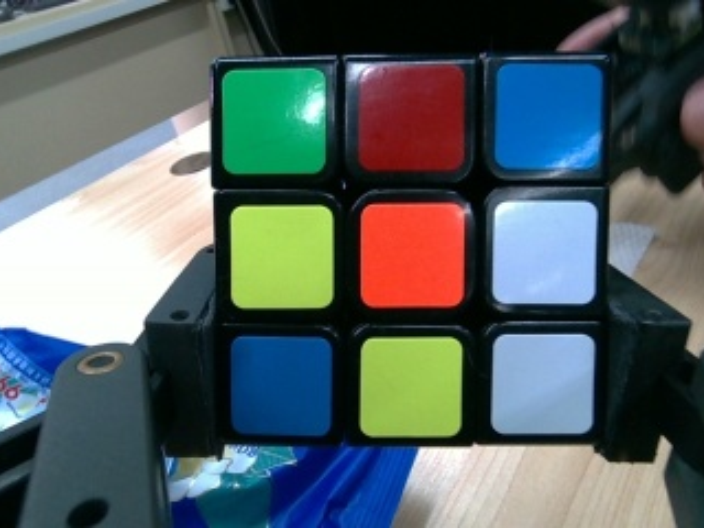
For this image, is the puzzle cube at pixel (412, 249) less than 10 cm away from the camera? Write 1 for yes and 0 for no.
1
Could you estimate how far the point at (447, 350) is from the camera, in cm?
Somewhere near 7.9 cm.
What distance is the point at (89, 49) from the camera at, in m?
1.421 m.
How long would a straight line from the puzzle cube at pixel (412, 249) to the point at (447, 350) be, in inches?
Somewhere around 0.7 in.
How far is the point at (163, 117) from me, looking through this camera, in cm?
I'd estimate 167.1 cm.
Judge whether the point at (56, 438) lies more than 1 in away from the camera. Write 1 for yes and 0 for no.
1
